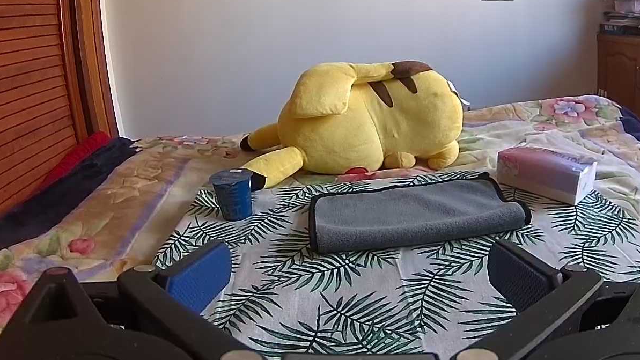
<question>If this photo were flipped vertically, which side of the yellow plush toy would the pink tissue pack appear on, left or right?
1: left
2: right</question>
<answer>2</answer>
<question>If a cloth is pulled across the picture starting from the right edge, which gets covered first: the blue cup or the yellow plush toy?
1: the blue cup
2: the yellow plush toy</question>
<answer>2</answer>
<question>Suppose the robot spins its wrist half a turn around the camera's viewing axis. Would the pink tissue pack then appear right or left of the blue cup?
1: left
2: right</question>
<answer>1</answer>
